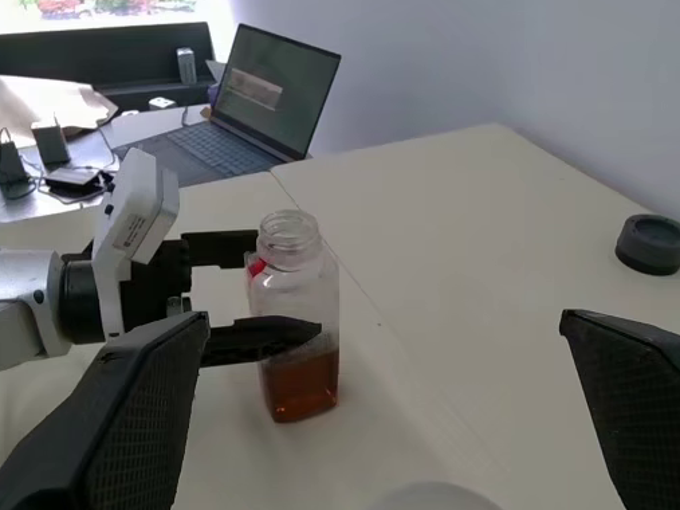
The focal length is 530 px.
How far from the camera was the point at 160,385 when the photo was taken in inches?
2.99

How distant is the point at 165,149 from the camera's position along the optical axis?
1157 mm

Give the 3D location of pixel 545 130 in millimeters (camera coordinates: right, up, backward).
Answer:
(288, 173, -750)

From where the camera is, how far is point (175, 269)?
0.278 meters

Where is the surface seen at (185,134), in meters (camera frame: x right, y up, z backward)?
(-0.353, 0.274, -1.217)

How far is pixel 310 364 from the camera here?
34.4 centimetres

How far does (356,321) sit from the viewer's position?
1.512 ft

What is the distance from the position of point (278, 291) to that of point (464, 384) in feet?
0.605

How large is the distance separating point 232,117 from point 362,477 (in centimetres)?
99.4

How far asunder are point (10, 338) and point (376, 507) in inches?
9.09

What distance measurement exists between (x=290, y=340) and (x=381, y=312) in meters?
0.188

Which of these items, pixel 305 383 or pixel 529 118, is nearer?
pixel 305 383

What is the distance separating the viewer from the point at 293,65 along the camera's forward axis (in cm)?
108.4

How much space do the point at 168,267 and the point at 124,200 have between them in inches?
2.03

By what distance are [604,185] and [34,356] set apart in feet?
2.139

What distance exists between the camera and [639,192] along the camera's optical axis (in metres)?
0.639

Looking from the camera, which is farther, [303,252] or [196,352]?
[303,252]

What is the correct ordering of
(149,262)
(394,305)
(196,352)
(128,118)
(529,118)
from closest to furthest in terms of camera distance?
(196,352)
(149,262)
(394,305)
(529,118)
(128,118)

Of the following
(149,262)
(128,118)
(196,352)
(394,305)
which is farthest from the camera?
(128,118)

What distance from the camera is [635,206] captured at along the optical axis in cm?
63.4

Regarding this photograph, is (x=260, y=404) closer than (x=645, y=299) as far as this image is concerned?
Yes

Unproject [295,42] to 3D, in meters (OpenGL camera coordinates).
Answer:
(-0.090, 0.432, -1.091)

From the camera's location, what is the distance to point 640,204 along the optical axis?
2.088 ft
